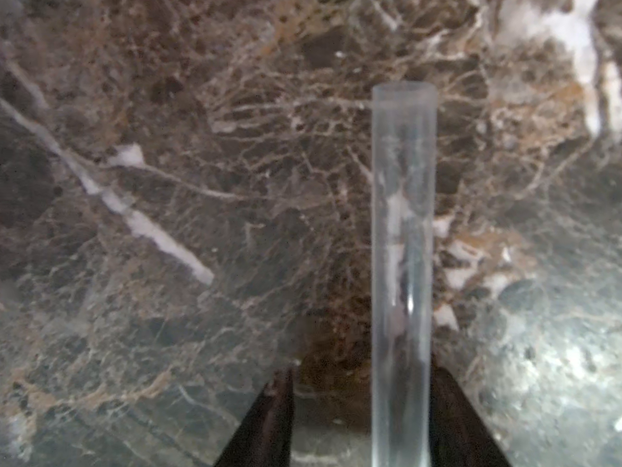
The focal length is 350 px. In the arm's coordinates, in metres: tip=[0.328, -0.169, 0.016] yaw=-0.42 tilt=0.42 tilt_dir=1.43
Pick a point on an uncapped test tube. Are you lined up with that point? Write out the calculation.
Uncapped test tube: at (403, 262)
Where the gripper would land: (356, 377)
Error right in the picture ≈ 0.012 m
Error up in the picture ≈ 0.032 m
Picture right, in the arm's axes = (cos(yaw), sin(yaw)) = (cos(-0.42), sin(-0.42)) = (0.913, -0.408)
Picture up, in the arm's axes = (-sin(yaw), cos(yaw)) = (0.408, 0.913)
Move = error right × picture right + error up × picture up = 0.012 × (0.913, -0.408) + 0.032 × (0.408, 0.913) = (0.024, 0.024) m
Target = tip + move = (0.328, -0.169) + (0.024, 0.024) = (0.352, -0.145) m
Distance to move = √(0.024² + 0.024²) = 0.034 m
Lined up (within 0.02 m)? 0.034 ≥ 0.02, so no
